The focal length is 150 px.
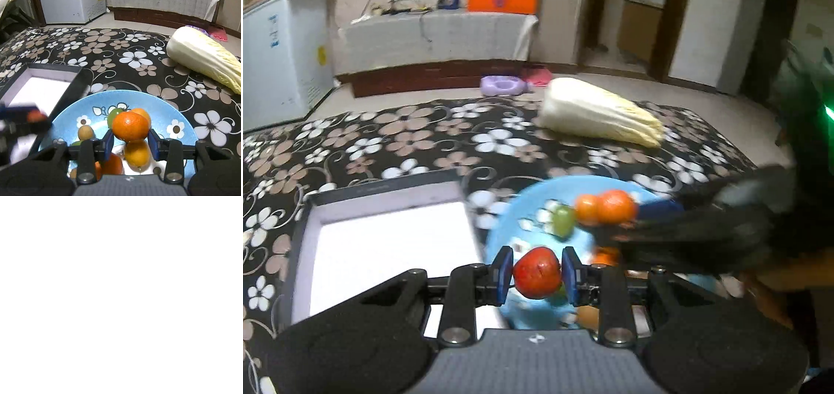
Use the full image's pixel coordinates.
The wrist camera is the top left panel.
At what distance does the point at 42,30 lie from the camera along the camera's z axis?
55.7 cm

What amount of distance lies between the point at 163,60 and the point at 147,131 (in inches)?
9.47

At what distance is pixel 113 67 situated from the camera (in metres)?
0.325

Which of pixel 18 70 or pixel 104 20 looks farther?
pixel 104 20

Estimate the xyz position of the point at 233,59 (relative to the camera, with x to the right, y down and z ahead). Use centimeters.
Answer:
(22.5, -7.8, 23.0)

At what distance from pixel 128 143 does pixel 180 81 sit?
0.179m

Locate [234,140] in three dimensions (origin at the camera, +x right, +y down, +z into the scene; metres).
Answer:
(0.184, 0.069, 0.185)

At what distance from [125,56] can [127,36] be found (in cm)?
11.9

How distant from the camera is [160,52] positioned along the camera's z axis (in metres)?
0.358

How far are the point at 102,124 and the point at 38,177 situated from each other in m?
0.177

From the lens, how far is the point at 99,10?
72.51 inches

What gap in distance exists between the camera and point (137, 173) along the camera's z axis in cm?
17.1

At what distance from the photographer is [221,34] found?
1339mm

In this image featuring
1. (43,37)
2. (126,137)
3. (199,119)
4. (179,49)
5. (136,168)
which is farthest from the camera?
(43,37)

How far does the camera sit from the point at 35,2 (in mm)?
1639

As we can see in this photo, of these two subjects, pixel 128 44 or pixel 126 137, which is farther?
pixel 128 44

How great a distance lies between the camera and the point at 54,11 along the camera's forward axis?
5.628 ft

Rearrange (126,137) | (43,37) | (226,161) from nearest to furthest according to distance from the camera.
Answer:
1. (226,161)
2. (126,137)
3. (43,37)

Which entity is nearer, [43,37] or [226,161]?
[226,161]

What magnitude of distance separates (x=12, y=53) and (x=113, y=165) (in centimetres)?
57.7

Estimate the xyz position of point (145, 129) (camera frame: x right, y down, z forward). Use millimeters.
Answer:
(23, 29, 133)

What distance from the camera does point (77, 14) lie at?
1.635 m

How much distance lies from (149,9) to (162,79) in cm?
152.0
